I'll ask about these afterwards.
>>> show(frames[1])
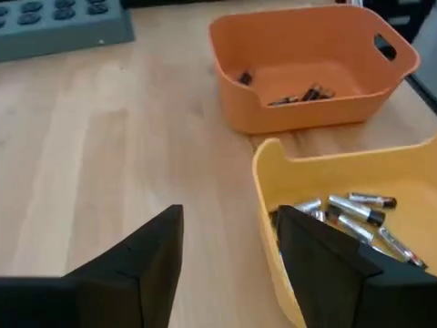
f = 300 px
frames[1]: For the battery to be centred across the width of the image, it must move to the left.
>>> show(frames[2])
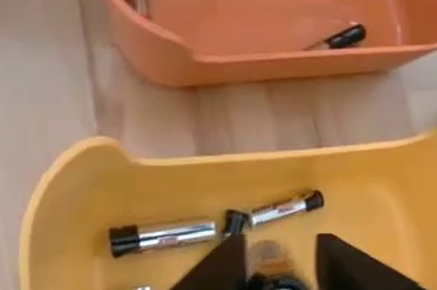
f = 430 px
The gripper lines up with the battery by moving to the left.
